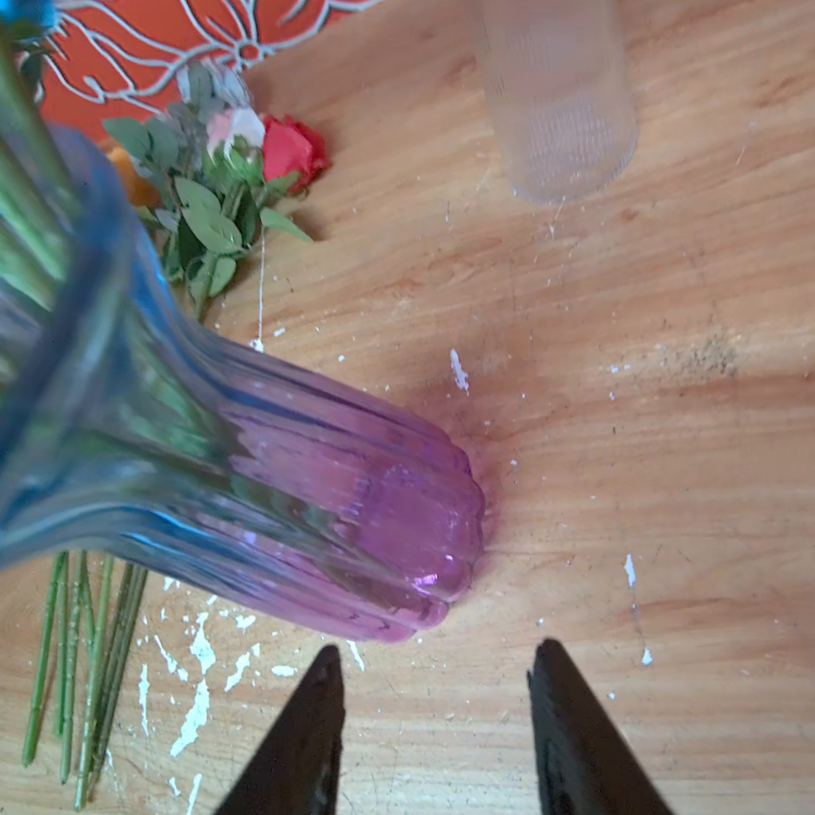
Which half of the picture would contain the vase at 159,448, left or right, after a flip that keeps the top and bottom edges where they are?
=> right
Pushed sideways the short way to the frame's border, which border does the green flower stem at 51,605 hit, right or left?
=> left
